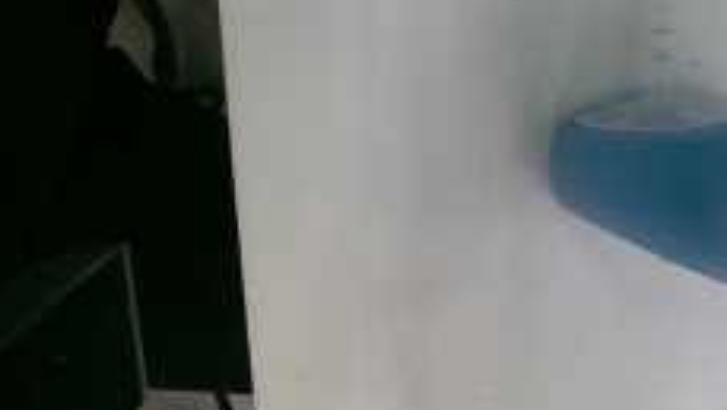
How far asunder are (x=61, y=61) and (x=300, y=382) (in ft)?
0.688

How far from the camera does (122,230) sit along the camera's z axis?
15.30 inches

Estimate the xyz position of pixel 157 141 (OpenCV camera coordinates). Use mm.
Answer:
(-118, -36, 407)

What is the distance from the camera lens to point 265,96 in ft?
0.951

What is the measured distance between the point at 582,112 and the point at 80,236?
267 millimetres

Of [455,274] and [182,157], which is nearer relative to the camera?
[455,274]

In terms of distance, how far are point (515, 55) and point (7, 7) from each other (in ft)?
0.839

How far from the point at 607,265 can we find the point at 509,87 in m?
0.091

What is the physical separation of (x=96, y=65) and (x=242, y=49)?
0.141 meters

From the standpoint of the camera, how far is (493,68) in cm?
28.9

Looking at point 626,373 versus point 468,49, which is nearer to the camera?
point 468,49

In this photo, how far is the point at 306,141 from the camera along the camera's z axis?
0.961ft

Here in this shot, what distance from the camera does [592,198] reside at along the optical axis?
243 millimetres

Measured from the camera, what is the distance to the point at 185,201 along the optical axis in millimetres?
404

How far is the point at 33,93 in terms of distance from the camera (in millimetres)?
363

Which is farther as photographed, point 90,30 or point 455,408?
point 90,30

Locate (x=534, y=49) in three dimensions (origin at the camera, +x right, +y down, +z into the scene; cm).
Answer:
(7.2, -6.5, 28.7)

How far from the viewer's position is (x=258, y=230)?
0.980 ft

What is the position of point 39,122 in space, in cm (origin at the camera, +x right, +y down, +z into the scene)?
(-16.5, -4.2, 36.5)

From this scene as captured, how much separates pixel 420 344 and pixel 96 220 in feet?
0.635

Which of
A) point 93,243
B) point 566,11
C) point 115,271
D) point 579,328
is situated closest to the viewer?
point 115,271

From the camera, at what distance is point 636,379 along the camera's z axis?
1.020ft

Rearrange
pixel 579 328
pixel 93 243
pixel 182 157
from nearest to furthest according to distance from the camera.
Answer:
pixel 579 328
pixel 93 243
pixel 182 157
